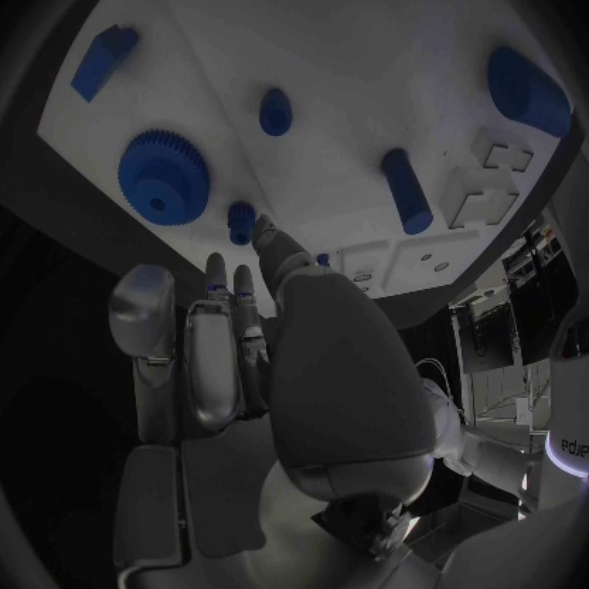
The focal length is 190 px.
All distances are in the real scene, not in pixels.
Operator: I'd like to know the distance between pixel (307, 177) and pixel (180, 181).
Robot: Roughly 77mm
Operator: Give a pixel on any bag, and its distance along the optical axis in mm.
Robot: Not in view
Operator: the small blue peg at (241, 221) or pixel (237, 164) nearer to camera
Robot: Pixel (237, 164)
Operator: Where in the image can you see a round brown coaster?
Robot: Round brown coaster not visible
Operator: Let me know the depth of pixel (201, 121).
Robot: Roughly 80mm
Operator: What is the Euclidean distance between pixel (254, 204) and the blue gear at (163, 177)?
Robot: Roughly 69mm
